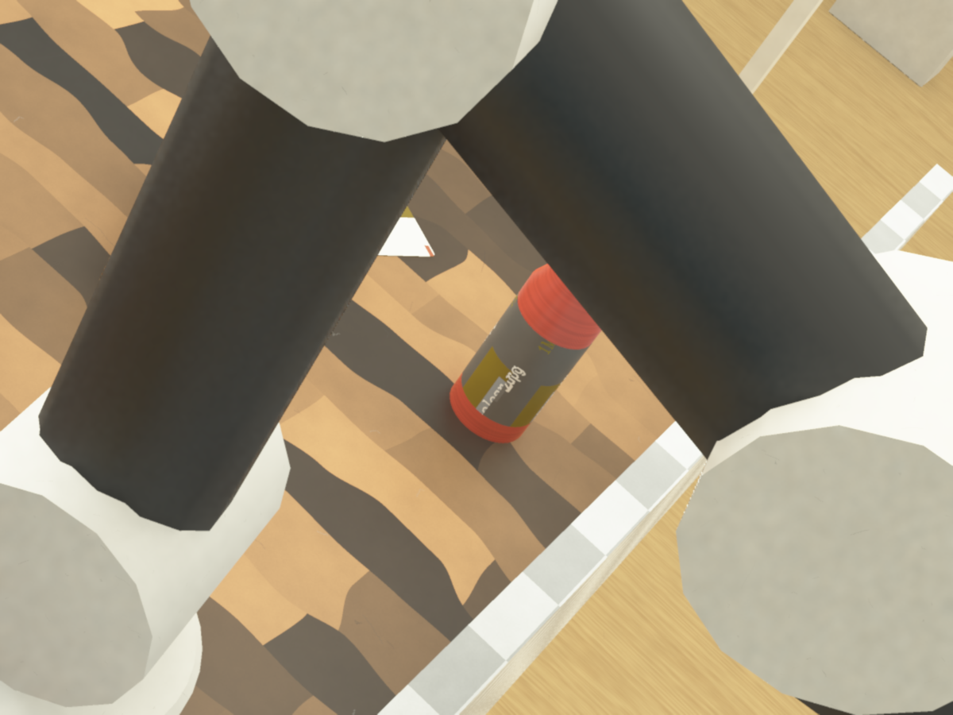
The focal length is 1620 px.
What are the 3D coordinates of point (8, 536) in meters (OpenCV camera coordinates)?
(-0.168, 0.064, 0.580)

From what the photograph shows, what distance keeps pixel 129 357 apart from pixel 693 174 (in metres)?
0.205

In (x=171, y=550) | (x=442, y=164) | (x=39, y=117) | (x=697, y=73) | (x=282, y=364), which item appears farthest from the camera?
(x=442, y=164)

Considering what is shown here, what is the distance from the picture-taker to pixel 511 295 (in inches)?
41.64

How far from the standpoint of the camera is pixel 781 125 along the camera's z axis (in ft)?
11.041

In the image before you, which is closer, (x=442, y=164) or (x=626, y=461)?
(x=626, y=461)

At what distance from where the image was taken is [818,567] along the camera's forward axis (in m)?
0.473

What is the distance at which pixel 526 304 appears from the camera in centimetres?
89.8

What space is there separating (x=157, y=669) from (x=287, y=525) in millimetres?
152

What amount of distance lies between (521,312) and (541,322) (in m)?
0.015

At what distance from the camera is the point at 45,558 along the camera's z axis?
578 millimetres

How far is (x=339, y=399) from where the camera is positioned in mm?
910

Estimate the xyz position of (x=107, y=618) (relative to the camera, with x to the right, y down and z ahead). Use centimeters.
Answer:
(-13.3, 9.4, 58.2)

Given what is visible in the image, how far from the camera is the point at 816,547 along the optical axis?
470 millimetres

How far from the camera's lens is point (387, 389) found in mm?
935

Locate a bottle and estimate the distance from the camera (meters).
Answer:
(523,359), 0.907 meters

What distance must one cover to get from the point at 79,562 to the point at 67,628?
3.5 centimetres

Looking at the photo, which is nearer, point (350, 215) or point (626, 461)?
point (350, 215)
